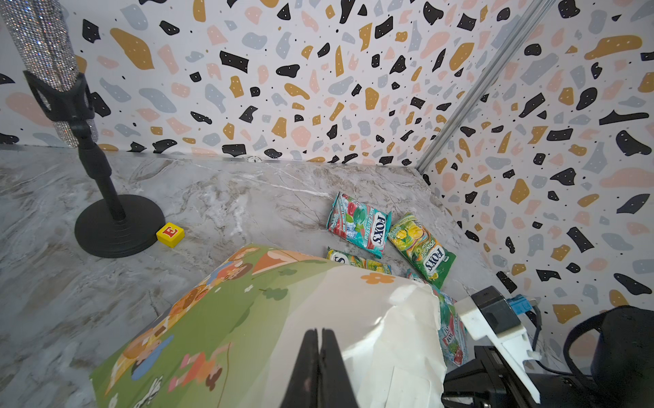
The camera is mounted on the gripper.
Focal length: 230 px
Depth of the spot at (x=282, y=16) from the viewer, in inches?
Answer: 16.6
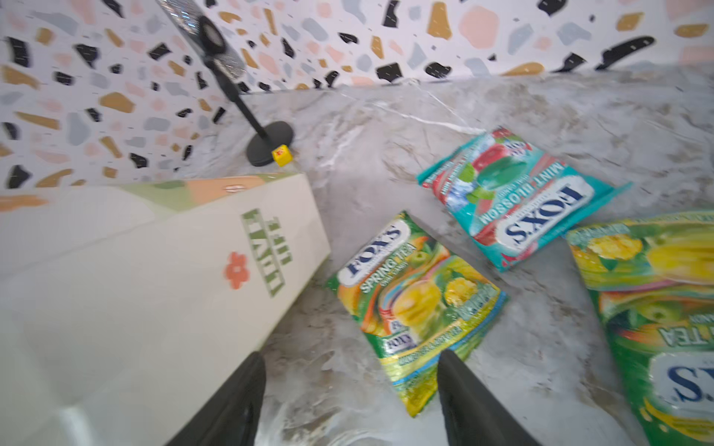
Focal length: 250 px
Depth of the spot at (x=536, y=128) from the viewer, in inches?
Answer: 12.9
